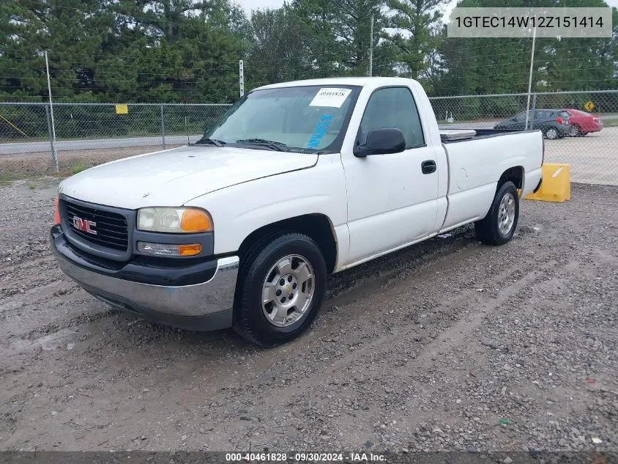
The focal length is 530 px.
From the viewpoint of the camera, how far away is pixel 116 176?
3.81 metres

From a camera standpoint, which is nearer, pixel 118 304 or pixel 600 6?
pixel 118 304

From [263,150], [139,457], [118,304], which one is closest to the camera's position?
[139,457]

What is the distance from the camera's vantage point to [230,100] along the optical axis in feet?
119

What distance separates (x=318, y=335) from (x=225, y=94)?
112 feet

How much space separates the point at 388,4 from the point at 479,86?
9.81 meters

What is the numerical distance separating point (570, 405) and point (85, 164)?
14.7m

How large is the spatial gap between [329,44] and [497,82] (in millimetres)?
13672

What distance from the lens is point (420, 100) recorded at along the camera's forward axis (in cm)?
519

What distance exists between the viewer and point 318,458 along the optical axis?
2.77 m

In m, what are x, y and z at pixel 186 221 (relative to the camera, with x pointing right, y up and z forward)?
(-0.74, 0.06, 3.22)

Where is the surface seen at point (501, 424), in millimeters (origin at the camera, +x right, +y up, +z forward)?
(1089, -1087, 3009)

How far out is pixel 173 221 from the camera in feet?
10.6

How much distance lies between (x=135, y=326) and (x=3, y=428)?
1.37m

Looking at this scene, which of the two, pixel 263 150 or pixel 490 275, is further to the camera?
pixel 490 275

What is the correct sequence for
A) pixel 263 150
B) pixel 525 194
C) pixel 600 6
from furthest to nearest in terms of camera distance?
pixel 600 6
pixel 525 194
pixel 263 150

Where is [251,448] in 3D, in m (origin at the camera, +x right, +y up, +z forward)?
(-0.31, -1.15, 2.85)

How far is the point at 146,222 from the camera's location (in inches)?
130

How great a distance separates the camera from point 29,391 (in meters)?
3.39

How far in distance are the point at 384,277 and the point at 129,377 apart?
2761 mm

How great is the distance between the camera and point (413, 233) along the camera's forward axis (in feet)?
16.1

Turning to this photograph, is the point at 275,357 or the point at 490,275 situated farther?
the point at 490,275

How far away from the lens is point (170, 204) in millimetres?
3241
